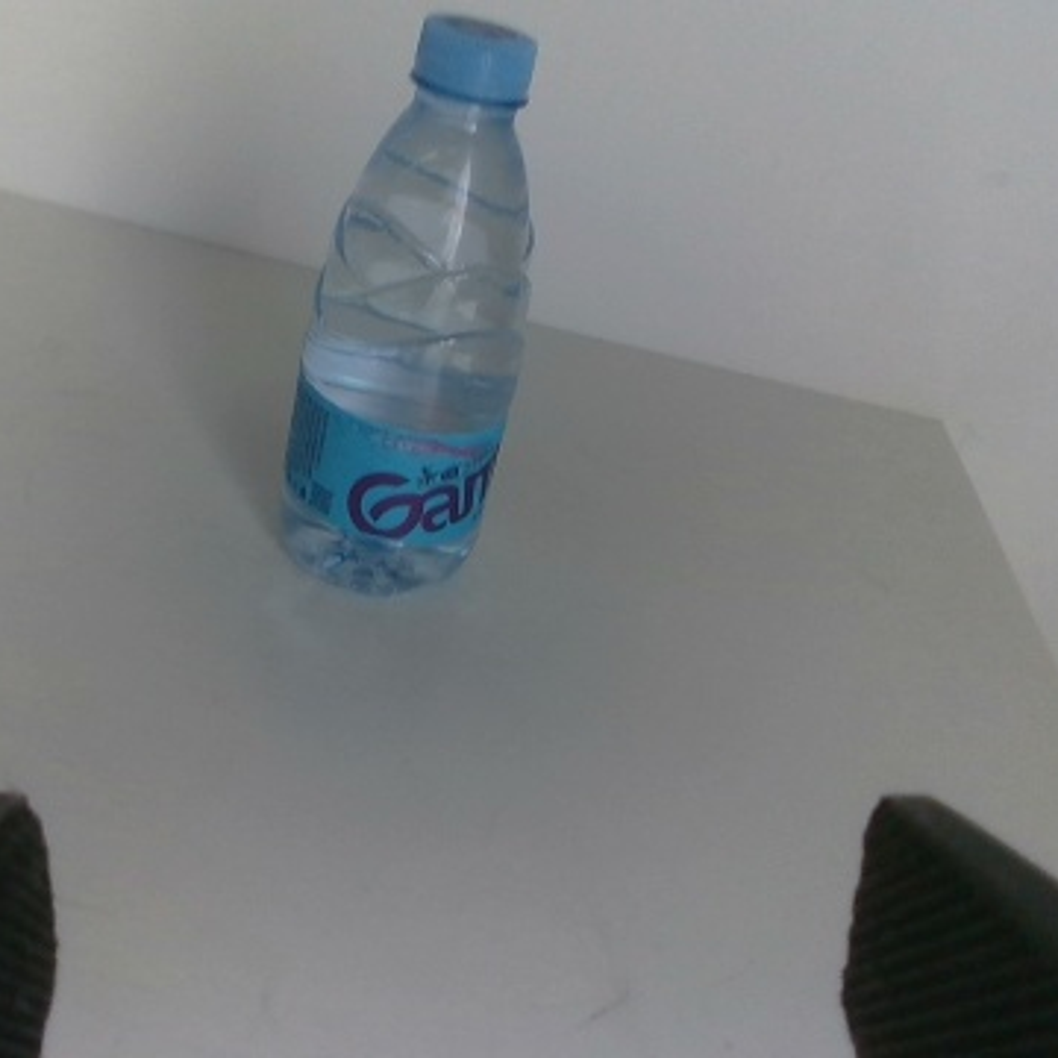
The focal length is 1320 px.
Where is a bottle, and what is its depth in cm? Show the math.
Pixel: (421, 324)
Edges: (315, 285), (526, 327)
Span in the image = sqrt((526 - 315)^2 + (327 - 285)^2) = 215 px
Physical span ≈ 6.3 cm
Distance = focal length * physical span / span in the image = 1320 * 6.3 / 215 = 38.7 cm
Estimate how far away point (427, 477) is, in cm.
38.9
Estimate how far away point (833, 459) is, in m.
0.584
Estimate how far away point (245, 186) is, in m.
0.620
